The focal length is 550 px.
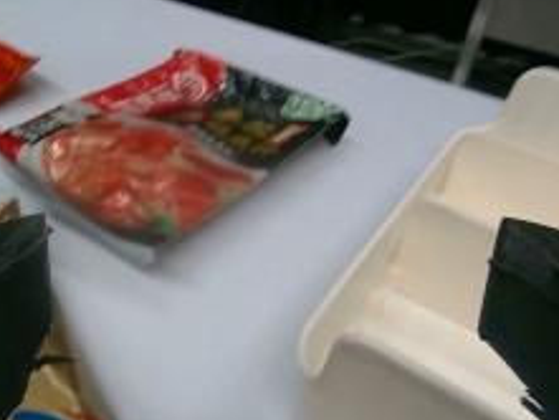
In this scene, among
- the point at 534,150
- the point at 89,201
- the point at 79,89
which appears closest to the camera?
the point at 89,201

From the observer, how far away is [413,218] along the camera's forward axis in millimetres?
266

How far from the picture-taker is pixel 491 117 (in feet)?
1.538

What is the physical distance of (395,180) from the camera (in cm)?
38.3

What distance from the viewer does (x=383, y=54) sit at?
2.119m

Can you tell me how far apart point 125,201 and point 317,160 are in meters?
0.158

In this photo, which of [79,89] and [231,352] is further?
[79,89]

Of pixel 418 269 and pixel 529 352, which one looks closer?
pixel 529 352

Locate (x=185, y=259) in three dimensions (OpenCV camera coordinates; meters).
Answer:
(-0.052, 0.027, 0.300)

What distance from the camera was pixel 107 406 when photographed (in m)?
0.225

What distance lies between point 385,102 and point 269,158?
16.8 centimetres

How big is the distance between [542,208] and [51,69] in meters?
0.386

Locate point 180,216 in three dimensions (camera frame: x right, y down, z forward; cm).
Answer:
(-5.2, 0.3, 28.3)

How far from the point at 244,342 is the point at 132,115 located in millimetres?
181

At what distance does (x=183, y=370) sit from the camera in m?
0.244

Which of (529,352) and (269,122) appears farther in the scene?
(269,122)

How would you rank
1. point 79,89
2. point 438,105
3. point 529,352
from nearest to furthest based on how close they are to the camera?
point 529,352
point 79,89
point 438,105

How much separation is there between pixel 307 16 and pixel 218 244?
1734 millimetres

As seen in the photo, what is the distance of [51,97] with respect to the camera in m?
0.420

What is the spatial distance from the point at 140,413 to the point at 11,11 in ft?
1.599

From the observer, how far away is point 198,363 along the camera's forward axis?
24.9cm

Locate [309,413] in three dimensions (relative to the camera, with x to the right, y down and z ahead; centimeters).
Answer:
(1.0, 7.3, 19.9)

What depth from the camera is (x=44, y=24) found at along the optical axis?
1.742 feet
